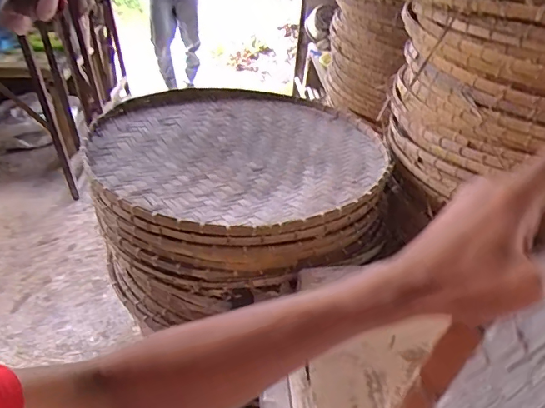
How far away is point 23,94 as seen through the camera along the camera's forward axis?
2.147 metres

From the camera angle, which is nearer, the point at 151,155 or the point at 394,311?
the point at 394,311

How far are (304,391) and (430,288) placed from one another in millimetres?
540

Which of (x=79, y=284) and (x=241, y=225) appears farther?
(x=79, y=284)

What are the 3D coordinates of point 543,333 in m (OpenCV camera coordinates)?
(0.193, 0.092, 0.336)

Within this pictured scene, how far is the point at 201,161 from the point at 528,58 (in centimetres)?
70.8

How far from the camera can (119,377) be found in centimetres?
34.1

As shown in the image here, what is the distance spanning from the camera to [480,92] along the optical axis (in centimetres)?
94.1

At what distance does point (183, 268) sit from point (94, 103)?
6.479 feet

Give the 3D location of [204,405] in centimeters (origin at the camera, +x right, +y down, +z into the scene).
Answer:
(-4.9, 14.6, 34.2)

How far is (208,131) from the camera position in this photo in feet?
4.115

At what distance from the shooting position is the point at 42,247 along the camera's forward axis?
194.7cm

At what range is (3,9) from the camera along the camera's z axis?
1.792m

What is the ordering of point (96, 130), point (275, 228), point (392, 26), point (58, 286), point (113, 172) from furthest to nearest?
point (58, 286)
point (392, 26)
point (96, 130)
point (113, 172)
point (275, 228)

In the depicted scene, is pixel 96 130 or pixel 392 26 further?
pixel 392 26

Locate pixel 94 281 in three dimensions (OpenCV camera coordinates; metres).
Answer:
(-0.694, 0.301, 1.844)

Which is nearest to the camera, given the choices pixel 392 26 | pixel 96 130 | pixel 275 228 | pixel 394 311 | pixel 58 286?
pixel 394 311

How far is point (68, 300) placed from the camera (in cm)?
179.1

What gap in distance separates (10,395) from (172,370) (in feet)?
0.335

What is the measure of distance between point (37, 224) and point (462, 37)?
1844mm

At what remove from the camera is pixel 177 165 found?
1.105 m

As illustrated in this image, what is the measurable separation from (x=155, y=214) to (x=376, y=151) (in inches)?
23.11

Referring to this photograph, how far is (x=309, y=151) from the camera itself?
121.6 cm
